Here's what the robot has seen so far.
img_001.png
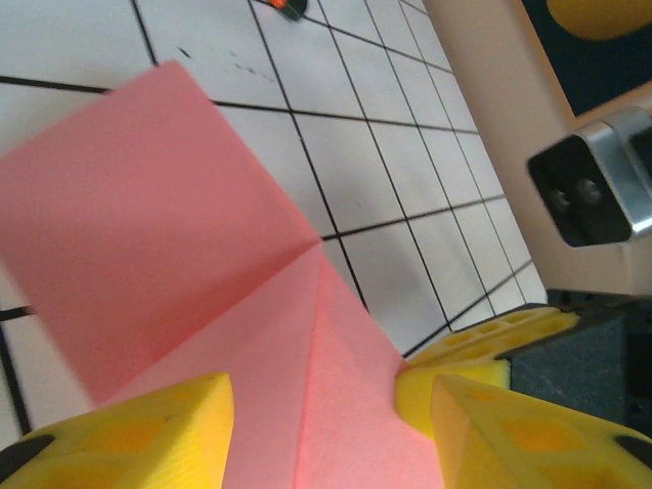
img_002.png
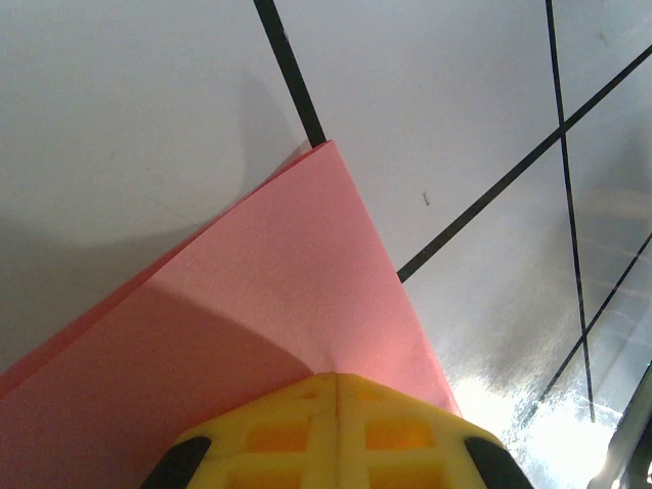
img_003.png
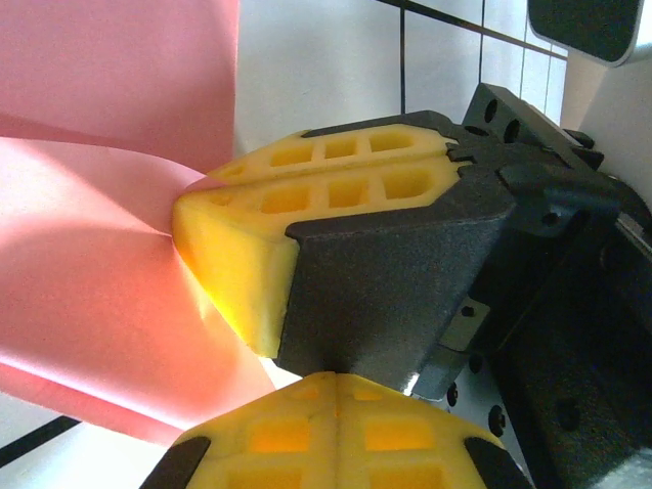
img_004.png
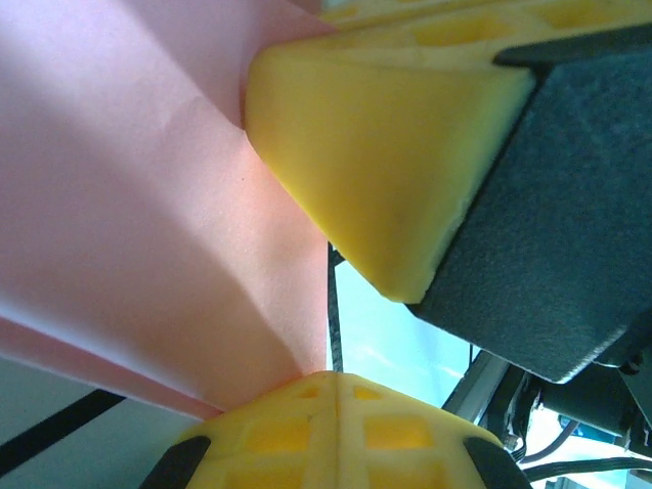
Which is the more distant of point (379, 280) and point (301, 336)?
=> point (301, 336)
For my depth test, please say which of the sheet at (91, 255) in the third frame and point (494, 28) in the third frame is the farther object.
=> point (494, 28) in the third frame
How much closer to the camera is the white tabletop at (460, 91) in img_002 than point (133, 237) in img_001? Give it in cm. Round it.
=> 5
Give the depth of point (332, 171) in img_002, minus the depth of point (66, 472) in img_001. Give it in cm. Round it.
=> 3
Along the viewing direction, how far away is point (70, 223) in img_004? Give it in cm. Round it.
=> 5
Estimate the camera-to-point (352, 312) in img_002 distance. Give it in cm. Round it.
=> 9
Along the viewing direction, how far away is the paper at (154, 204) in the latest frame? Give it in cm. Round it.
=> 6
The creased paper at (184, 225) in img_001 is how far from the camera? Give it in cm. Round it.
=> 17
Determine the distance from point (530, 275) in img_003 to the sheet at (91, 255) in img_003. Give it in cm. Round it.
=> 9
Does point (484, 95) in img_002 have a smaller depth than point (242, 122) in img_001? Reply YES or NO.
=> YES
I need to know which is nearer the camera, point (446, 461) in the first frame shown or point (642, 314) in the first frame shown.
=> point (446, 461) in the first frame shown
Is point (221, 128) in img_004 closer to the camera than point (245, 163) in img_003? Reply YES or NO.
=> YES
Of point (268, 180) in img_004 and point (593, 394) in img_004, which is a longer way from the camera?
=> point (593, 394) in img_004
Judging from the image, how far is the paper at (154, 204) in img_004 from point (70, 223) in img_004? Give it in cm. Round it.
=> 1
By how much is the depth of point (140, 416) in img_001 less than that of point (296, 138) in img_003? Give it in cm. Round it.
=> 3
